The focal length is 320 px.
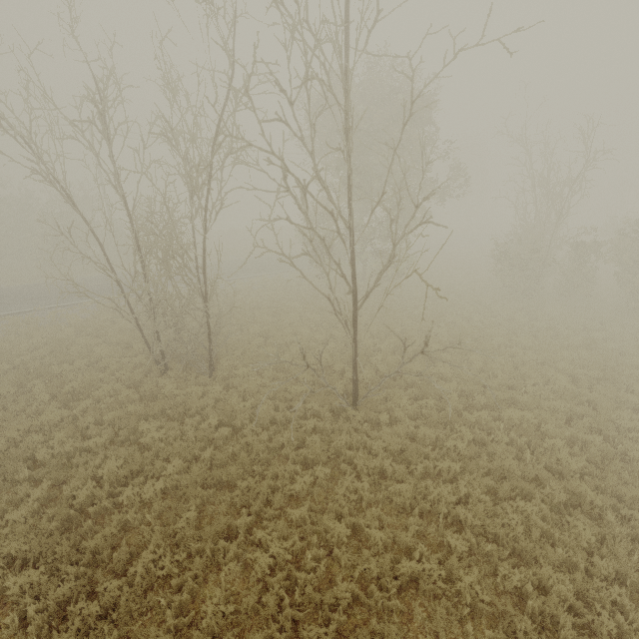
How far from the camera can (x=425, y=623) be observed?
556cm

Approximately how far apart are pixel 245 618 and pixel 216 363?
8.97 m

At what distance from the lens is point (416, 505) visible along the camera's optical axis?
24.9ft

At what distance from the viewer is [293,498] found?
7.81m

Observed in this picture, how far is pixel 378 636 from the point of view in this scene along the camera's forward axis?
506 cm

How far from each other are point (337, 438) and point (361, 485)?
4.63 ft

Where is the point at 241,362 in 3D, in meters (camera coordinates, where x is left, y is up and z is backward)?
(3.18, -1.76, -12.95)

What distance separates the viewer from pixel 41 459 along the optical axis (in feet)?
27.5

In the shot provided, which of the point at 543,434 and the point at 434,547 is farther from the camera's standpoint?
the point at 543,434

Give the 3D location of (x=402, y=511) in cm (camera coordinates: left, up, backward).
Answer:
(-195, -450, -748)

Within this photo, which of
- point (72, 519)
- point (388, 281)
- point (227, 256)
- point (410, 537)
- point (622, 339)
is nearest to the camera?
point (410, 537)

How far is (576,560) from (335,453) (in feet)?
17.8

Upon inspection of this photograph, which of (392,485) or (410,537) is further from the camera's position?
(392,485)

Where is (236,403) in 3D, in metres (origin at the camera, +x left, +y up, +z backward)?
(2.79, -2.83, -10.71)

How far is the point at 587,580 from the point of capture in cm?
581

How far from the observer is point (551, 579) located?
5730mm

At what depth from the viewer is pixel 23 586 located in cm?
575

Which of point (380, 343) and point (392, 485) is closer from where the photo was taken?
point (392, 485)

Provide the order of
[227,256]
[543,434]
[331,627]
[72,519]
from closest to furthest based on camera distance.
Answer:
[331,627], [72,519], [543,434], [227,256]

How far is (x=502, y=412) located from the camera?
9.89 meters

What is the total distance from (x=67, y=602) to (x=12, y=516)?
2441 millimetres

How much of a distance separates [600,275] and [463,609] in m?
29.8
